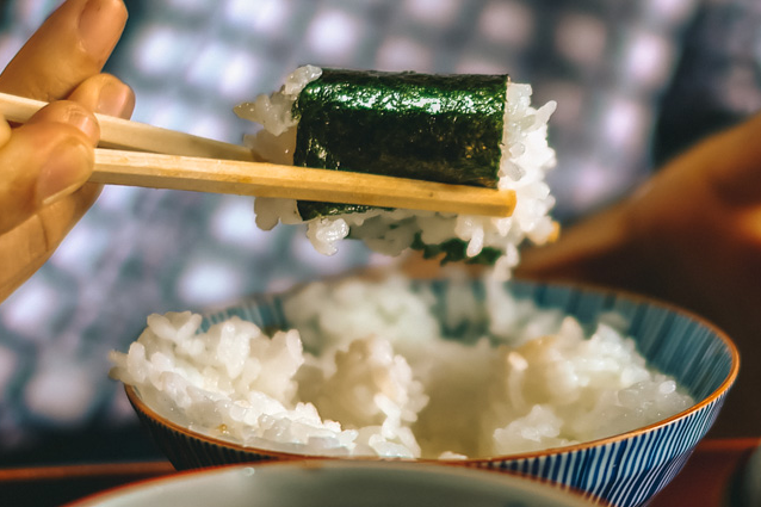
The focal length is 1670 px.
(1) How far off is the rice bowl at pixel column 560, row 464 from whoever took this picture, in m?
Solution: about 0.311m
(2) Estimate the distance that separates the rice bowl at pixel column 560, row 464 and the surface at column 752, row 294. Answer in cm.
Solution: about 20.6cm
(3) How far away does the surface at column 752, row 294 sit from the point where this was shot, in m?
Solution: about 0.503m
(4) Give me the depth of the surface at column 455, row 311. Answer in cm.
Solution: about 42.6cm
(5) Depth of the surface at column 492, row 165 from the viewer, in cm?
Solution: about 37.9cm
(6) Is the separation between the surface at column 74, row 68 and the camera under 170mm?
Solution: nope
